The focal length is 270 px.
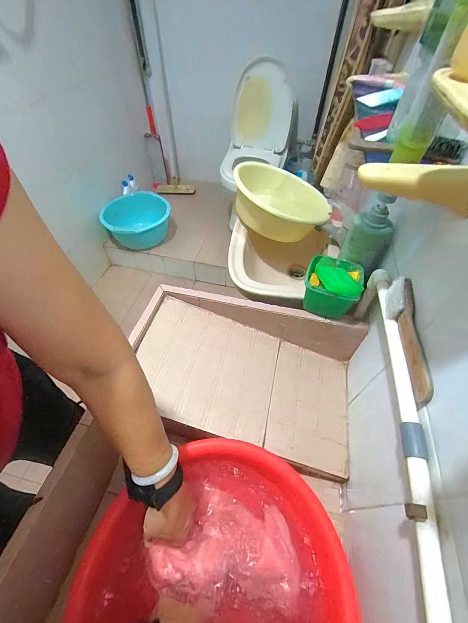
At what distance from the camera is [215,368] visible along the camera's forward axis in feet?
1.944

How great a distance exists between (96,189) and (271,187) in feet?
4.587

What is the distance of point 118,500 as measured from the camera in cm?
43.5

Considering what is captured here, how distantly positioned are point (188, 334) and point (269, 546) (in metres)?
0.413

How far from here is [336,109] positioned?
3.645 feet

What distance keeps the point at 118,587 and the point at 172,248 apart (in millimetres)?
1561

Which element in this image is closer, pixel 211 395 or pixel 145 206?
pixel 211 395

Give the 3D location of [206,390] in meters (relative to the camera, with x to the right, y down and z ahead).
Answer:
(-0.057, 0.164, 0.559)

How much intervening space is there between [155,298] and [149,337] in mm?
101

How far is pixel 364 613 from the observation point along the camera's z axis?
39.4 cm

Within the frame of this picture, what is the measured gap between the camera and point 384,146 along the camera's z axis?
0.406 m

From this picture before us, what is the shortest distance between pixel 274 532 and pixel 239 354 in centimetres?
33.2

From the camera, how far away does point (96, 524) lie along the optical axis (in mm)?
411

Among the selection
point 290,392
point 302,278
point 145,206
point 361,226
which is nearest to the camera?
point 361,226

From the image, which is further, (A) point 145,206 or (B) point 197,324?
(A) point 145,206

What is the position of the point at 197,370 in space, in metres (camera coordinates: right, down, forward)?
(-0.079, 0.128, 0.577)

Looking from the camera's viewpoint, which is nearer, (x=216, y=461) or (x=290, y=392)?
(x=216, y=461)

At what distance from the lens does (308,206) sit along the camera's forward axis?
889mm

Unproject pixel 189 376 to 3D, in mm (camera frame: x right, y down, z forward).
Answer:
(-94, 137, 563)

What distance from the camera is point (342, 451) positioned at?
55.3 centimetres

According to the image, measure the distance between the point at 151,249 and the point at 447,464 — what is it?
65.38 inches

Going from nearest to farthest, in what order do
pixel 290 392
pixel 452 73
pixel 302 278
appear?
pixel 452 73, pixel 290 392, pixel 302 278

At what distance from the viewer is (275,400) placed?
1.924 ft
